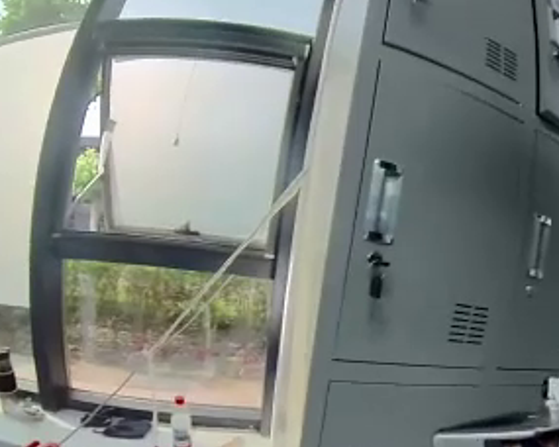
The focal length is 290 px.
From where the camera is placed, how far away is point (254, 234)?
2.600 ft

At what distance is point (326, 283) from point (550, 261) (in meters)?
0.403

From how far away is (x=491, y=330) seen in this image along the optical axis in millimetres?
369

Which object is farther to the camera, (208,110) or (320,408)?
(208,110)

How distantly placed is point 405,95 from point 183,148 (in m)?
0.922

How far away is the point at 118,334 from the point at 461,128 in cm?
127.4

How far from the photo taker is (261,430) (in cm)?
96.6

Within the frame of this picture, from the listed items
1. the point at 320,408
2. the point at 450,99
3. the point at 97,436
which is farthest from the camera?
the point at 97,436

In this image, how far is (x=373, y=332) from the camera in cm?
36.3

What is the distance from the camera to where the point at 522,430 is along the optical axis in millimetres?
138

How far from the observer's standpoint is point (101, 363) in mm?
1078

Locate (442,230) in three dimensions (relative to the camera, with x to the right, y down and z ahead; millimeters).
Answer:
(225, 0, 382)

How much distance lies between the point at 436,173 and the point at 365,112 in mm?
127

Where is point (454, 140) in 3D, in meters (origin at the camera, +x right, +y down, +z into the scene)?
(0.244, -0.134, 0.398)

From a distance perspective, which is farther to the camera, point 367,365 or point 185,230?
point 185,230

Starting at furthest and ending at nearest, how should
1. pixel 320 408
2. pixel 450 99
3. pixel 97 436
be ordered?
1. pixel 97 436
2. pixel 450 99
3. pixel 320 408

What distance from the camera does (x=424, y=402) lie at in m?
0.353

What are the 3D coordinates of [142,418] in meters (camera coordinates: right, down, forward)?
(-0.588, 0.731, 0.989)

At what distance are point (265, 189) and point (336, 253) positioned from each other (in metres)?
0.792

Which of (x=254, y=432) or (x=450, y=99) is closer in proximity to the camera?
(x=450, y=99)

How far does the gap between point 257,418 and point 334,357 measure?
88.0cm

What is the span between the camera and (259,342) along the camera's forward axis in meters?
1.092

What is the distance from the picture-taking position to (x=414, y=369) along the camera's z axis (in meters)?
0.359
